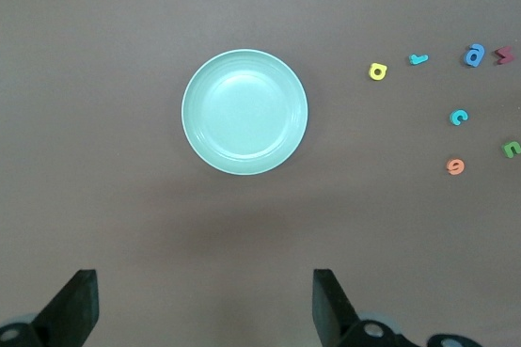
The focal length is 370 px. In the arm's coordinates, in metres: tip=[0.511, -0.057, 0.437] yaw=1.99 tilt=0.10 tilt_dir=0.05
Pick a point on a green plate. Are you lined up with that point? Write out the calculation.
Green plate: pixel (244, 112)
Where the gripper would land: (233, 128)
Gap right in the picture ≈ 0.018 m
Gap up in the picture ≈ 0.026 m
Picture right, in the arm's axes = (cos(yaw), sin(yaw)) = (cos(1.99), sin(1.99)) = (-0.407, 0.913)
Picture up, in the arm's axes = (-sin(yaw), cos(yaw)) = (-0.913, -0.407)
Move = gap right · picture right + gap up · picture up = 0.018 · (-0.407, 0.913) + 0.026 · (-0.913, -0.407) = (-0.031, 0.006) m
New position = tip + move = (0.511, -0.057) + (-0.031, 0.006) = (0.480, -0.051) m
Distance to move = √((-0.031)² + 0.006²) = 0.032 m
Lined up (within 0.02 m)? 0.032 ≥ 0.02, so no
